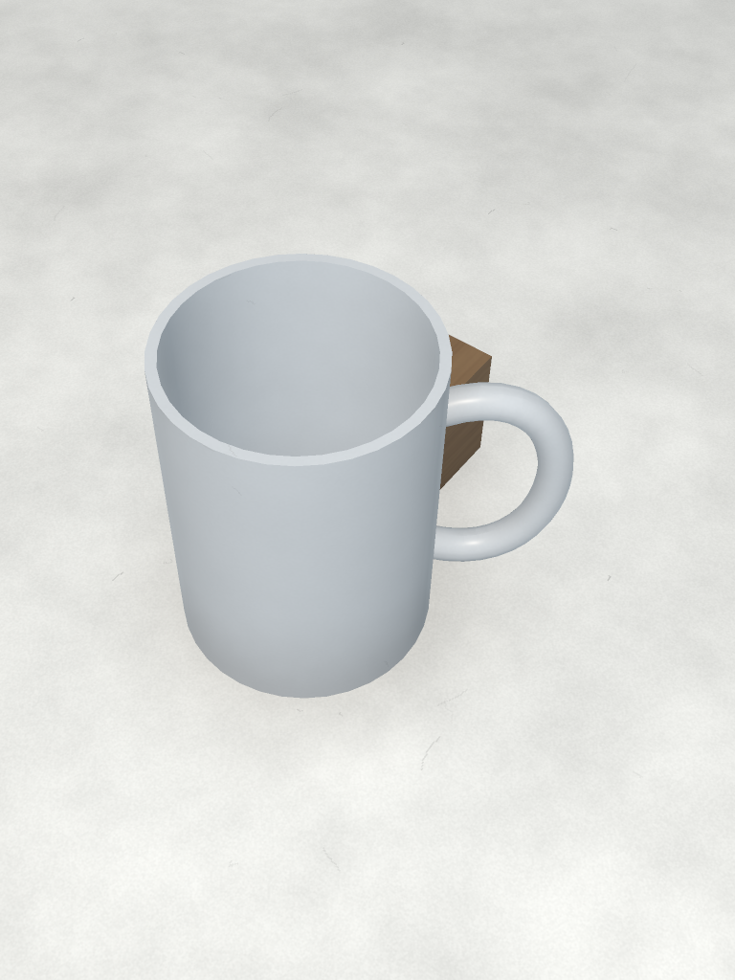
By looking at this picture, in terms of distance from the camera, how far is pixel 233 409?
0.363 meters

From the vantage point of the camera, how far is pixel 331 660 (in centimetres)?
34.7

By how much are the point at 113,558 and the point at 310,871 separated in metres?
0.122

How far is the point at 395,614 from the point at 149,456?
0.119 m

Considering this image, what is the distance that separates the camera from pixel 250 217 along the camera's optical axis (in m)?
0.507

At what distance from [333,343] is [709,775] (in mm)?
161

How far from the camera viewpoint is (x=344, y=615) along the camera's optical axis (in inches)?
13.07

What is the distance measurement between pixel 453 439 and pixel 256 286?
0.315 feet

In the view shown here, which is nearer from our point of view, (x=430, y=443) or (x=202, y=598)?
(x=430, y=443)

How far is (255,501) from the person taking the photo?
294 millimetres

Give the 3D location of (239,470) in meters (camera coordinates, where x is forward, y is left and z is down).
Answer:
(0.287, 0.030, -0.005)

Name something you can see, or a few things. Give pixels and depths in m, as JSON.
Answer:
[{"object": "mug", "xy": [333, 525], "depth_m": 0.302}]

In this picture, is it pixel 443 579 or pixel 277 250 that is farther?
pixel 277 250

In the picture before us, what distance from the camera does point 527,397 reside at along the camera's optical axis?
1.050 feet

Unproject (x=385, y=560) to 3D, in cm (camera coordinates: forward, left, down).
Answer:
(32.2, -0.5, 1.8)

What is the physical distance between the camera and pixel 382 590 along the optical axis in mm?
332

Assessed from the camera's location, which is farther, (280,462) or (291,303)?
(291,303)

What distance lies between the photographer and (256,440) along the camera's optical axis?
1.242ft
